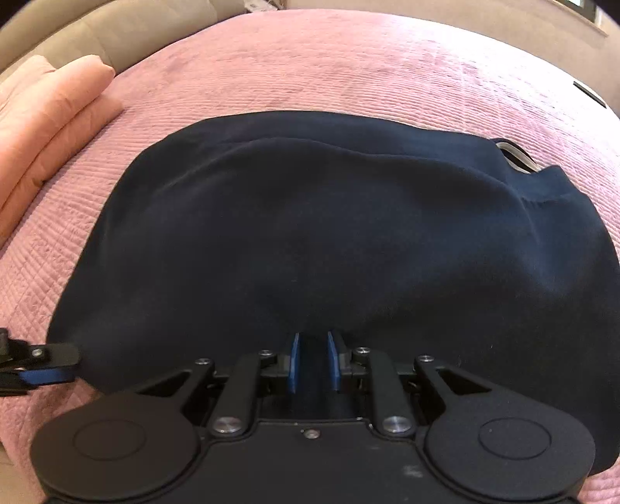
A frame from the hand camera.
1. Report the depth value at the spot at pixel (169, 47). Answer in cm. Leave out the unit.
76.6
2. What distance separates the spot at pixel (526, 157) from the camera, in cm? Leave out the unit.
21.9
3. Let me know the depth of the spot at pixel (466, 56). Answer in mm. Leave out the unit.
499
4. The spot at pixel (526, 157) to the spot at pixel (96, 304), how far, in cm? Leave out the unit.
40.2
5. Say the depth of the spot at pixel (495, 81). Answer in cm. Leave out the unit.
40.7
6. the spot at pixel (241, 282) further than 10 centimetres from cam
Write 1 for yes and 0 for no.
1
